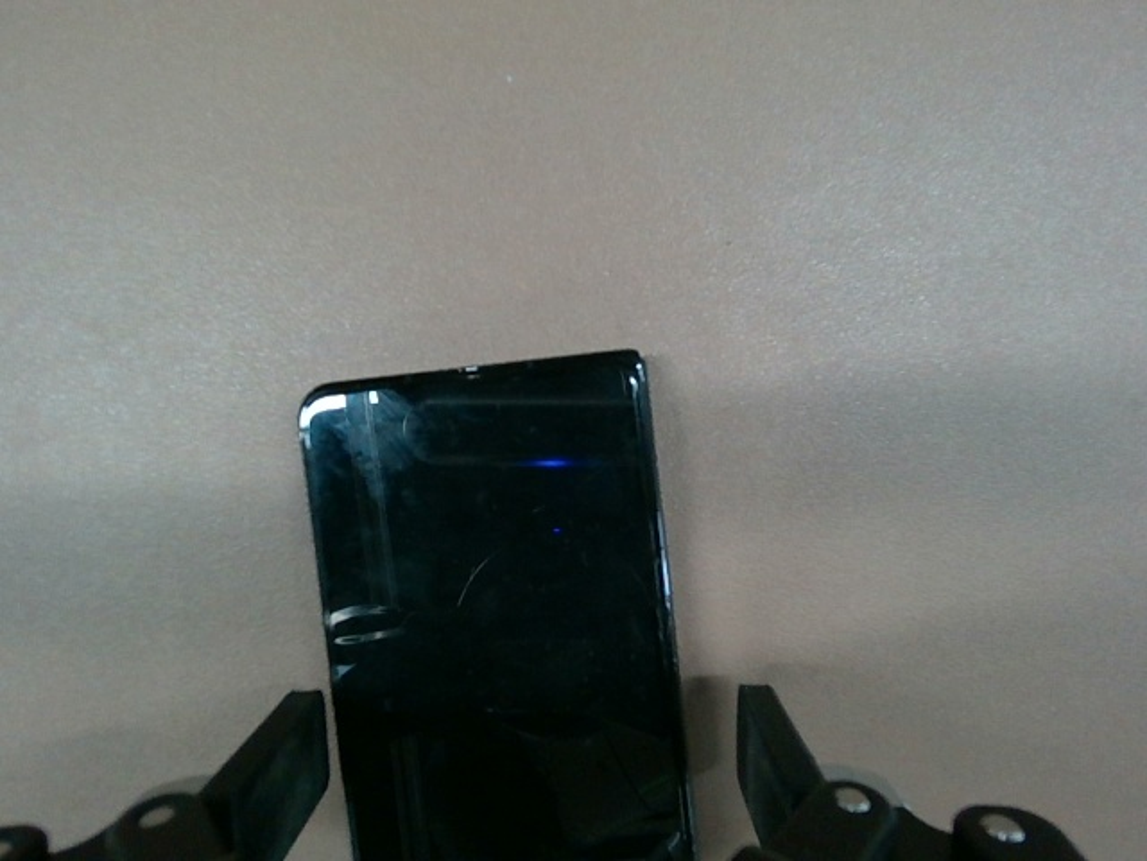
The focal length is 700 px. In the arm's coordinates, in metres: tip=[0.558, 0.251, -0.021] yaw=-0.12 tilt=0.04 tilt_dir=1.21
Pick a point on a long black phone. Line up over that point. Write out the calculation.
Long black phone: pixel (497, 612)
Spot straight below the gripper: (535, 701)
Gap right in the picture ≈ -0.005 m
Gap up in the picture ≈ 0.029 m
Picture right, in the arm's axes = (cos(yaw), sin(yaw)) = (cos(-0.12), sin(-0.12)) = (0.993, -0.120)
Picture up, in the arm's axes = (-sin(yaw), cos(yaw)) = (0.120, 0.993)
Move = gap right × picture right + gap up × picture up = -0.005 × (0.993, -0.120) + 0.029 × (0.120, 0.993) = (-0.001, 0.029) m
New position = tip + move = (0.558, 0.251) + (-0.001, 0.029) = (0.557, 0.280) m
Distance to move = √((-0.001)² + 0.029²) = 0.029 m
Lined up before the move (within 0.02 m)? 0.029 ≥ 0.02, so no
